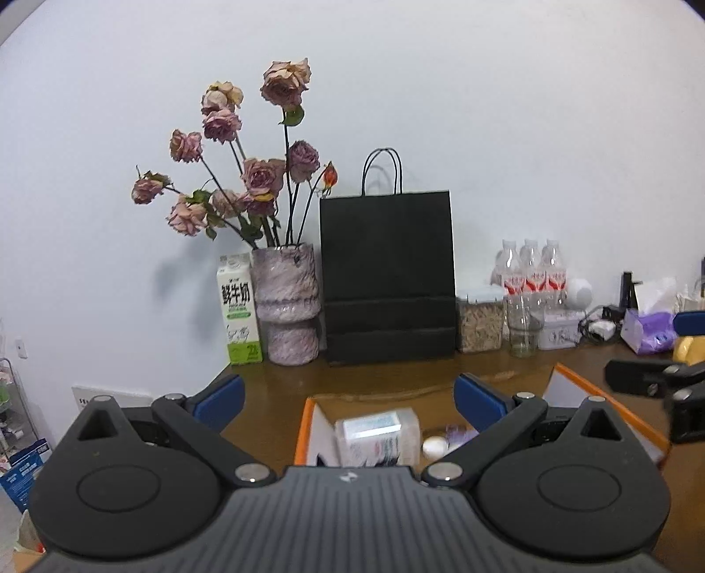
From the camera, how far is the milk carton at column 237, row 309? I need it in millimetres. 665mm
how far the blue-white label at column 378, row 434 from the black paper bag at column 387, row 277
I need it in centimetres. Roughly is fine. 37cm
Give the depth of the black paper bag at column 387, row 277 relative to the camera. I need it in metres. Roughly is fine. 0.63m
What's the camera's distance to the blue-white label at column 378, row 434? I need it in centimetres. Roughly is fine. 30cm
